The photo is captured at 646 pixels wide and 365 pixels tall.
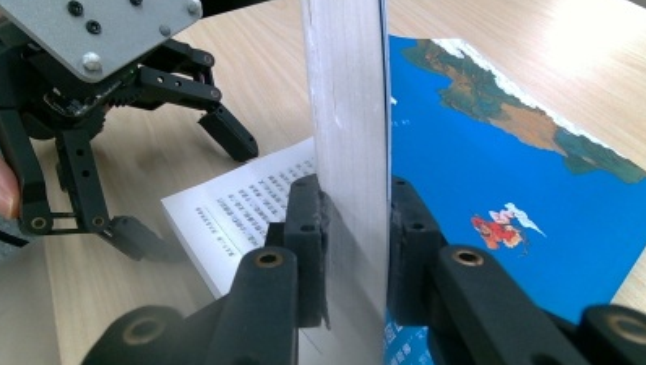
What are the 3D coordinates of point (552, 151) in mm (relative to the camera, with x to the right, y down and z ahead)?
(166, -22, 256)

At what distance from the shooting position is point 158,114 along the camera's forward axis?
10.76 inches

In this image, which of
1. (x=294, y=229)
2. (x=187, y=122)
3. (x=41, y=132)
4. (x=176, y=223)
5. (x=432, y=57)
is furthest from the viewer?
(x=432, y=57)

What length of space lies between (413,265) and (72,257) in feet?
0.69

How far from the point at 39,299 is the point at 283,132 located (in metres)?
0.20

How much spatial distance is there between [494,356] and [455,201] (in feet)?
0.63

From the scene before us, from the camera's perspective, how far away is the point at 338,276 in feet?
0.31

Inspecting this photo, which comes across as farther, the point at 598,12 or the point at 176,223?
the point at 598,12

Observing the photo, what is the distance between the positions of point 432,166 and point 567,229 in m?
0.09

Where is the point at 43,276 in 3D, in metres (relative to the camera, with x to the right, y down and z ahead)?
(-0.199, 0.067, 0.245)

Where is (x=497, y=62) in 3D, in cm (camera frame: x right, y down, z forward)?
(15.9, -10.9, 32.2)

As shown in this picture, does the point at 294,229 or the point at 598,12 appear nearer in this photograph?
the point at 294,229

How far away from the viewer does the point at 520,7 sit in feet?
1.25

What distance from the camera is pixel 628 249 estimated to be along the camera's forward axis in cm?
21.4

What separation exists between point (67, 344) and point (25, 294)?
0.316 feet

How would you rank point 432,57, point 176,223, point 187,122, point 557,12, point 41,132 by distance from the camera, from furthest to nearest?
1. point 557,12
2. point 432,57
3. point 187,122
4. point 176,223
5. point 41,132

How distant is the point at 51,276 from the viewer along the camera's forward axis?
0.20 meters

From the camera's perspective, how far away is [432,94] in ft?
0.94

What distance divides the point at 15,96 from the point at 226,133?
0.352 ft

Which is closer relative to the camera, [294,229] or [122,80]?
[294,229]

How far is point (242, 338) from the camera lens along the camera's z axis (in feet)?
0.16

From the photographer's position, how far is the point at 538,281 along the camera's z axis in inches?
7.89

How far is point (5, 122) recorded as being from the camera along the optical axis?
14.3cm
